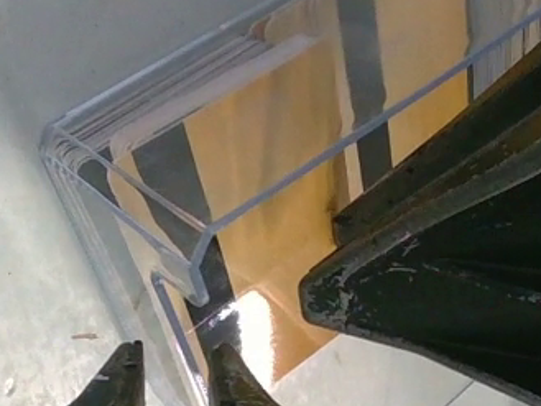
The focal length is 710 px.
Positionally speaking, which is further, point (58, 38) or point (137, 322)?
point (137, 322)

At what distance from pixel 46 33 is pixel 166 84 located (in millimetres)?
30

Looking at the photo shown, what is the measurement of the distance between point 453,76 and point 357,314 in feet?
0.324

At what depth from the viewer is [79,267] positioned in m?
0.170

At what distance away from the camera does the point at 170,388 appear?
0.637 feet

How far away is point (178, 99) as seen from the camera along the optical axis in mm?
159

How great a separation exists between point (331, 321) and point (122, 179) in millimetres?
57

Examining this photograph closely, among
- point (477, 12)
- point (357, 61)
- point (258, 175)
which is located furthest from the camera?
point (477, 12)

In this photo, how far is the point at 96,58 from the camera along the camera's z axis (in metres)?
0.153

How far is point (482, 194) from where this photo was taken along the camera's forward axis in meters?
0.128

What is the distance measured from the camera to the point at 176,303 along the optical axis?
0.164 metres

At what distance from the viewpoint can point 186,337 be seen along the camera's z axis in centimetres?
16.9

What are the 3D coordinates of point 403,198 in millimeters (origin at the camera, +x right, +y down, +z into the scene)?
(29, -1, 166)

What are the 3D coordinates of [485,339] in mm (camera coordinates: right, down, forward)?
(43, 28, 147)

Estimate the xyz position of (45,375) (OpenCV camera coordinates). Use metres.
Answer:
(-0.058, 0.044, 0.174)

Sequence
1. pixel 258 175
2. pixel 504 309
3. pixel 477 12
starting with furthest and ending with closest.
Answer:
pixel 477 12 > pixel 258 175 > pixel 504 309

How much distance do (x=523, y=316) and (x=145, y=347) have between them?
0.096m

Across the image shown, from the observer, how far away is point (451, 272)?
0.143 metres

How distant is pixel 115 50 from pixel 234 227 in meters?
0.047

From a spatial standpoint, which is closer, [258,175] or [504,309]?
[504,309]

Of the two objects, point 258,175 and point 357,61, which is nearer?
point 258,175

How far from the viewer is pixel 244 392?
0.111 meters
